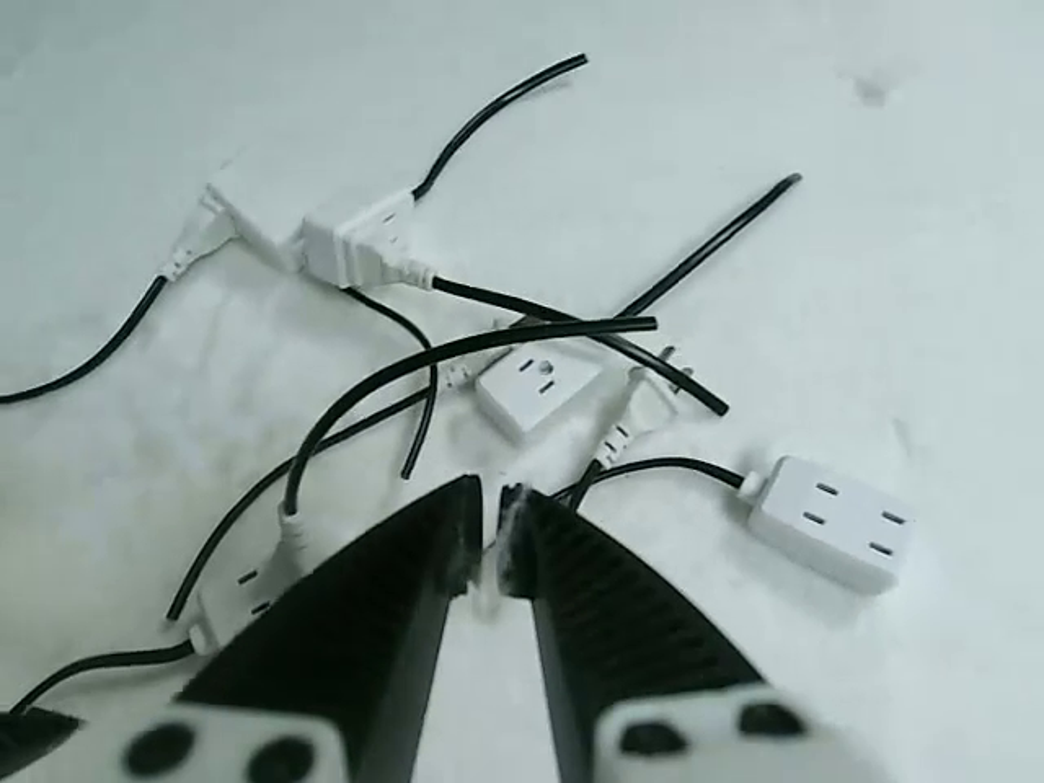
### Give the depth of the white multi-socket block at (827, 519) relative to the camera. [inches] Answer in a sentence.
The range from the camera to the white multi-socket block at (827, 519) is 9.4 inches.

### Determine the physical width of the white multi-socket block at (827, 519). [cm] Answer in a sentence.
The width across the white multi-socket block at (827, 519) works out to 3.2 centimeters.

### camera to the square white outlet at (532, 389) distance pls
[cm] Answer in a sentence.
The square white outlet at (532, 389) has a depth from the camera of 26.4 centimeters.

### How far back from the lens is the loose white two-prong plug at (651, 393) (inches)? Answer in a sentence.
The z-distance from the camera to the loose white two-prong plug at (651, 393) is 10.4 inches.

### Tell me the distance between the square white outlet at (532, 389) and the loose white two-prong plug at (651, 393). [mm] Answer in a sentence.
distance from the square white outlet at (532, 389) to the loose white two-prong plug at (651, 393) is roughly 42 millimeters

